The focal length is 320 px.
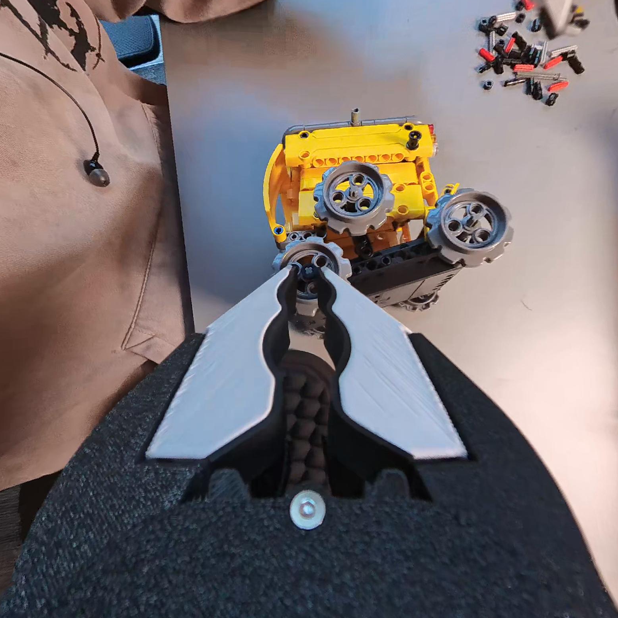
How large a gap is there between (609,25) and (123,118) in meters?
0.462

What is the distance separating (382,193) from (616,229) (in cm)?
25.8

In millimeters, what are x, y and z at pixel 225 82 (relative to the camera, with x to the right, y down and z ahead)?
(-82, -226, 313)

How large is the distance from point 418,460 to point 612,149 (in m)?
0.369

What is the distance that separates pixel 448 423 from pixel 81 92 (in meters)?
0.333

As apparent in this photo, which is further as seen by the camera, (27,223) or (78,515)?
(27,223)

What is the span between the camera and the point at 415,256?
0.532 ft

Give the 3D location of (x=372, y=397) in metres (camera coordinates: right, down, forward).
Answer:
(0.015, 0.020, 0.076)

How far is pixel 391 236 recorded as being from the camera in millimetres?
186

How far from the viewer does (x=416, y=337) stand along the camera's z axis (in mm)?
95

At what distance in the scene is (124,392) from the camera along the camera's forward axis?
302mm

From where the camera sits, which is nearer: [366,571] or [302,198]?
[366,571]

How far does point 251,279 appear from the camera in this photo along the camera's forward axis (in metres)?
0.289

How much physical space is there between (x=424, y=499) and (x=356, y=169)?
14.4 cm

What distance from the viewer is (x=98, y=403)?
279mm

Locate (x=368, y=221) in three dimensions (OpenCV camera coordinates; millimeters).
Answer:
(29, -43, 153)

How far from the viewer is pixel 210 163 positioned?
0.305 metres

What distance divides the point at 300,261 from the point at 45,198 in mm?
180

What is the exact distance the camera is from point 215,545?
48 millimetres

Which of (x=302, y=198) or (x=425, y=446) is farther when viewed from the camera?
(x=302, y=198)

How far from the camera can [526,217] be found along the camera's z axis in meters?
0.277
